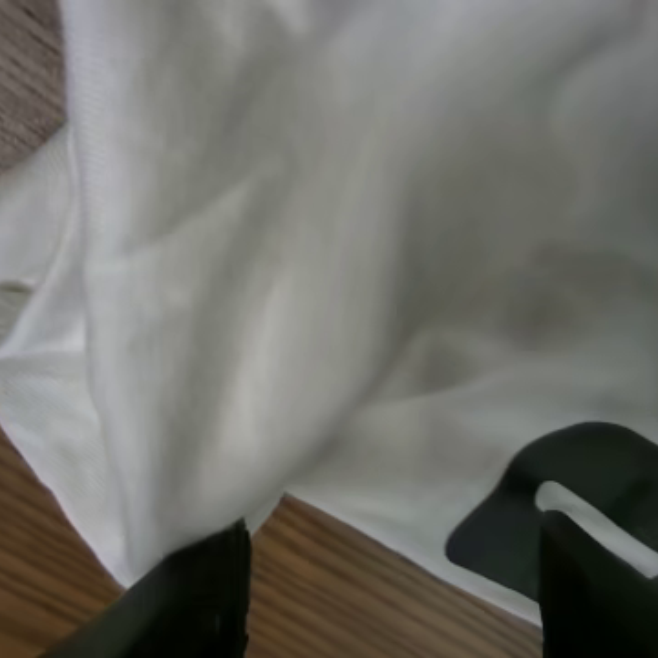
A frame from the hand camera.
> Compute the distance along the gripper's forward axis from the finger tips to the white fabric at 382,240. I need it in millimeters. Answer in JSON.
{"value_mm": 32}
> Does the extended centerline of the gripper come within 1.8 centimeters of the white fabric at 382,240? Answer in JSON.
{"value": false}
